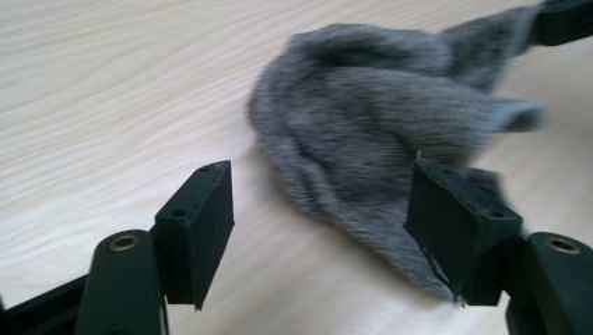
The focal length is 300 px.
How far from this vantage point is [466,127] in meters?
0.116

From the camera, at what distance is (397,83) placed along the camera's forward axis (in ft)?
0.486

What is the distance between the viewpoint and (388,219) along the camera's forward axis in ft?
0.564

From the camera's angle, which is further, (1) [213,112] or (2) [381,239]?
(1) [213,112]

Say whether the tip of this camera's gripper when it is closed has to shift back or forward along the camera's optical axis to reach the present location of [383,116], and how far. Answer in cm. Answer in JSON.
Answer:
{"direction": "forward", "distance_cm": 3.8}

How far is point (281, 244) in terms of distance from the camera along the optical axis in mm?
164

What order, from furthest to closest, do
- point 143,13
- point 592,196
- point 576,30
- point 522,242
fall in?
point 143,13 → point 592,196 → point 576,30 → point 522,242

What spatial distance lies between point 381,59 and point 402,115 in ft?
0.134

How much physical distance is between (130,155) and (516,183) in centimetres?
25.3

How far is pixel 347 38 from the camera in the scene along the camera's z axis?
0.520ft

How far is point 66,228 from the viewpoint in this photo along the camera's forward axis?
15.2 centimetres

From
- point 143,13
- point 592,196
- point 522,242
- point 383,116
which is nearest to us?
point 522,242

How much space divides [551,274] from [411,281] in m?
0.115

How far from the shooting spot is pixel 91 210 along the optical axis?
0.520 ft

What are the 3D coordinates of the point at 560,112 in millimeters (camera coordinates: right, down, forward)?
(224, -47, 257)

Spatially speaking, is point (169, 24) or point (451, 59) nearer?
point (451, 59)

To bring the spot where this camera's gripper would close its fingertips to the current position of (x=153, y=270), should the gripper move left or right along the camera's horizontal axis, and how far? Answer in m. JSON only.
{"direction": "left", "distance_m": 0.038}

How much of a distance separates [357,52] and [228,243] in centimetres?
12.3

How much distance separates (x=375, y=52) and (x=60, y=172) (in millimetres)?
185

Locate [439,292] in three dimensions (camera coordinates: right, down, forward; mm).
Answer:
(75, 65, 158)

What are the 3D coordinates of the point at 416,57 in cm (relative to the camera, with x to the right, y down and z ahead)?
(6.6, -6.1, 16.7)

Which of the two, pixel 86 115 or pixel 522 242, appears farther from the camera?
pixel 86 115

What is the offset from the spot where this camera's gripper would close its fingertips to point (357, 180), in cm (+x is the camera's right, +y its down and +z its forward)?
(2.4, 0.0, 5.3)

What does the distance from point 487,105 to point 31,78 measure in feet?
0.864

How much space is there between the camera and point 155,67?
0.708ft

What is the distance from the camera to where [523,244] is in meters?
0.068

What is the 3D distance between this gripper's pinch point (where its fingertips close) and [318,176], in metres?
0.055
